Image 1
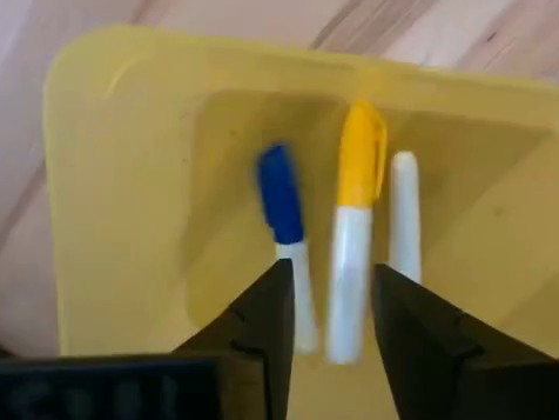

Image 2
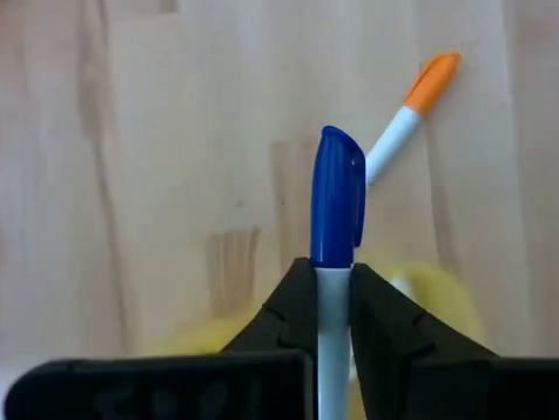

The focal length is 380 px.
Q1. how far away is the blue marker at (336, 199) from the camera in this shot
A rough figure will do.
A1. 4 inches.

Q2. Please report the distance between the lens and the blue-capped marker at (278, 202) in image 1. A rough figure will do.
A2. 5 inches.

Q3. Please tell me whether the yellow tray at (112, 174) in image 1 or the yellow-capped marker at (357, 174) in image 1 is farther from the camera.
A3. The yellow tray.

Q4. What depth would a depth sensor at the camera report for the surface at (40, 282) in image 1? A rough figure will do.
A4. 7 inches.

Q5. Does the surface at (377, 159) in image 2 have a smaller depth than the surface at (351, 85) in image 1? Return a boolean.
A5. False

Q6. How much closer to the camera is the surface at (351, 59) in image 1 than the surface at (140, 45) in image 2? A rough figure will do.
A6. 4 inches.

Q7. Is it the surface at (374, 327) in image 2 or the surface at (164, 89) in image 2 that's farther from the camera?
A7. The surface at (164, 89) in image 2.

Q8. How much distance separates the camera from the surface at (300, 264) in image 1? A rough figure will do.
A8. 6 inches.

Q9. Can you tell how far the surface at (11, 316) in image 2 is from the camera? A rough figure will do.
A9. 10 inches.

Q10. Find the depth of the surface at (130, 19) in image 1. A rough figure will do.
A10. 6 inches.

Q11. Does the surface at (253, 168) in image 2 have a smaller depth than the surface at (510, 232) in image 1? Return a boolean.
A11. False

